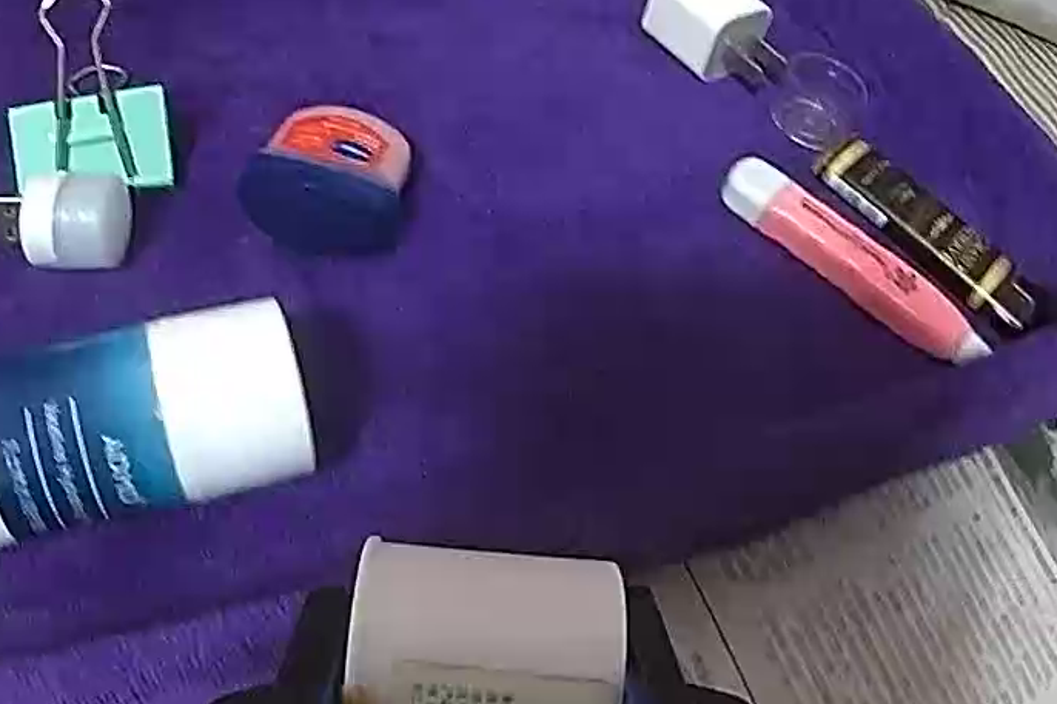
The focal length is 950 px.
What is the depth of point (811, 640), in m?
0.193
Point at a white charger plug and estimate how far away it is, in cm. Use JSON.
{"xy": [708, 17], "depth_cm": 26.6}
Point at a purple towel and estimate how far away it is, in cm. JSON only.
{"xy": [569, 307], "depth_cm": 22.7}
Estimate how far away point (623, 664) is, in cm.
10.2
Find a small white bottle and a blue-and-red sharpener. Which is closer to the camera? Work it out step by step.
Small white bottle: at (487, 661), depth ≈ 10.1 cm
Blue-and-red sharpener: at (330, 176), depth ≈ 21.3 cm
Compare the depths: 10.1 < 21.3
Closer to the camera: small white bottle
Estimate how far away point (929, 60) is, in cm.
27.5
